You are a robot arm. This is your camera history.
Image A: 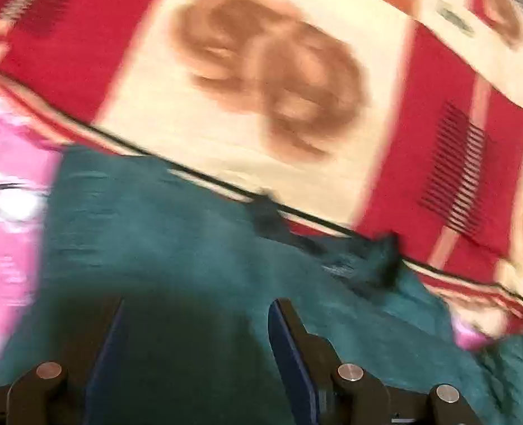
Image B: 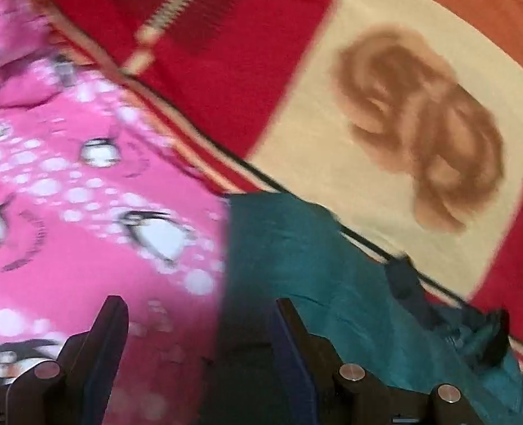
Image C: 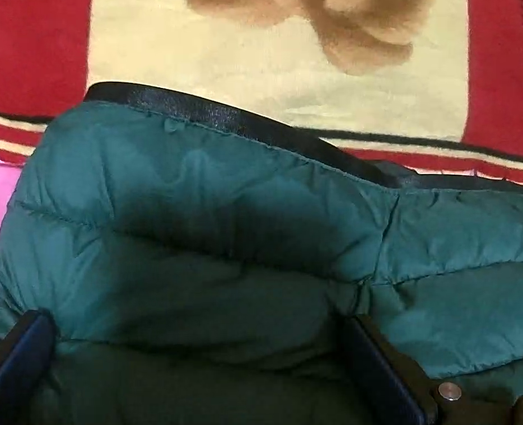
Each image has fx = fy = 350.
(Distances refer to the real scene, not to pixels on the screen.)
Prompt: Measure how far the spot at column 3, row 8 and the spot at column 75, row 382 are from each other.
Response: around 24.4 centimeters

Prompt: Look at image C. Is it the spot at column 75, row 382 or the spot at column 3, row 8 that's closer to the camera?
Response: the spot at column 75, row 382

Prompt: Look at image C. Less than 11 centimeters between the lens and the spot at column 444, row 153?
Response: nope

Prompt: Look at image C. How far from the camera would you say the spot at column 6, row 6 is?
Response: around 15.9 centimeters

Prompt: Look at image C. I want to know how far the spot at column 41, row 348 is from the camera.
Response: around 8.6 centimeters

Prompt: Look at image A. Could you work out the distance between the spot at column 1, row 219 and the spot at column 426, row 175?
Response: around 41.1 centimeters

